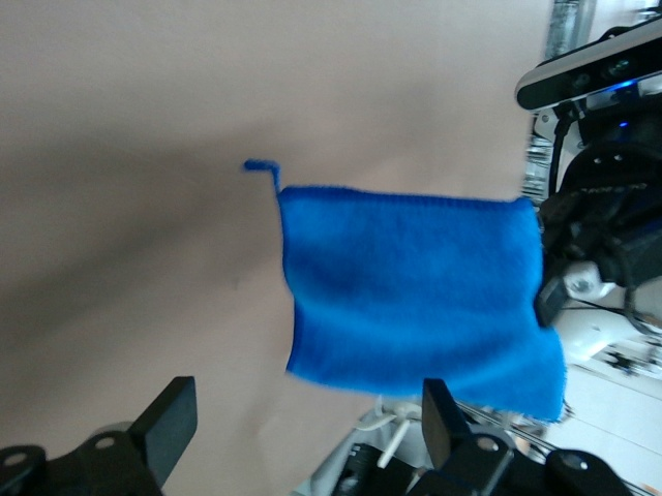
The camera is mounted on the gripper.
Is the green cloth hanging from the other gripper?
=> The hanging cloth is blue, not green.
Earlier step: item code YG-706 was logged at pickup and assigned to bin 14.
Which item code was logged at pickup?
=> YG-706
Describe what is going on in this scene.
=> A blue cloth with a small loop at one corner is held up at the right by another robot arm, which has a camera mounted on it. Two black gripper fingers reach in from the bottom of the view. A plain beige surface fills much of the left side, with some cables and equipment at the lower right.
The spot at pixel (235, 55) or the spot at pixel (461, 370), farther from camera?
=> spot at pixel (235, 55)
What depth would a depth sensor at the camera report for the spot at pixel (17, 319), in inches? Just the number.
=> 14.1
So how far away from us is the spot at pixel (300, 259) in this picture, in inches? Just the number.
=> 8.7
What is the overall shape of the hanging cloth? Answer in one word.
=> Rectangular
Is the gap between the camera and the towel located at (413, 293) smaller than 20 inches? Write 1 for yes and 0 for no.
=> 1
